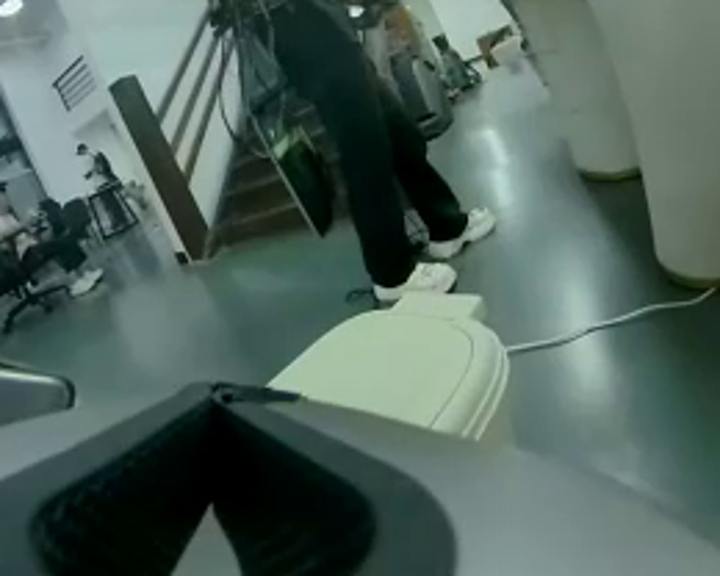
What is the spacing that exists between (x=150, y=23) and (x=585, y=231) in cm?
322.0

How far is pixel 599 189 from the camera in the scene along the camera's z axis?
1468mm

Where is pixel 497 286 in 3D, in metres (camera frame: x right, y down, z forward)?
(0.391, 0.003, 1.261)

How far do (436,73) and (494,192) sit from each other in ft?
6.531

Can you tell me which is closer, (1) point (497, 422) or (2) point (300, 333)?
(1) point (497, 422)

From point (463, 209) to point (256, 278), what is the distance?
40.78 inches

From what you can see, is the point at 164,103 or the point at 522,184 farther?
the point at 164,103

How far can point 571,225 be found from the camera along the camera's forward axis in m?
1.362

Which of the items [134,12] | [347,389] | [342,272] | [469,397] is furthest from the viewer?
[134,12]

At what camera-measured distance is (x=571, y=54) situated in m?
1.261

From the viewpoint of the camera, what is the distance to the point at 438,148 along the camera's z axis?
111.65 inches

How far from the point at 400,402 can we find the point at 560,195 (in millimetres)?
1427

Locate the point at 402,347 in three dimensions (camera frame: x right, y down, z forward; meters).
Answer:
(0.045, 0.062, 0.465)

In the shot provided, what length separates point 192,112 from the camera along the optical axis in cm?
276.1

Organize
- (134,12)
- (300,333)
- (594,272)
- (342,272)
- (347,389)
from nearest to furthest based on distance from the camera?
(347,389)
(594,272)
(300,333)
(342,272)
(134,12)

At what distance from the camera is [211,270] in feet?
8.132

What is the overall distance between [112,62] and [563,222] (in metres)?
2.747

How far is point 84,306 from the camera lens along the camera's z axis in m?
2.759

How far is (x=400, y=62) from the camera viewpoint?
116.11 inches

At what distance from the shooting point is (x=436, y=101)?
3.195 metres

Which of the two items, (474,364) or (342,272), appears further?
(342,272)

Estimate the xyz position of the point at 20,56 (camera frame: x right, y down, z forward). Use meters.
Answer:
(-4.916, -3.337, 4.153)

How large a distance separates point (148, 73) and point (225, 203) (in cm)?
115.1
